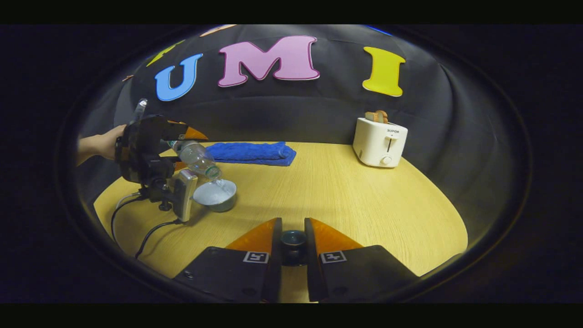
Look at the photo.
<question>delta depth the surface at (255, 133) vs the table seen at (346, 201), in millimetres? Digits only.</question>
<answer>306</answer>
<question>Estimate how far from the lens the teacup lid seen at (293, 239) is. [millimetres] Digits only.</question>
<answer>107</answer>
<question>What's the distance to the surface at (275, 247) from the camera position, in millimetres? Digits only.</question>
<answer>86</answer>
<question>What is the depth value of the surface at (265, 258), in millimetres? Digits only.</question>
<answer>66</answer>
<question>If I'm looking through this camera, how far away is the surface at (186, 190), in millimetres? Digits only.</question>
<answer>143</answer>
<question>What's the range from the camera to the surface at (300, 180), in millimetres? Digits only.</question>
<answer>311</answer>
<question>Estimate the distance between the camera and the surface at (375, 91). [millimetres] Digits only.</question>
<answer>329</answer>
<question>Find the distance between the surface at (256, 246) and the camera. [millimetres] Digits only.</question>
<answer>85</answer>
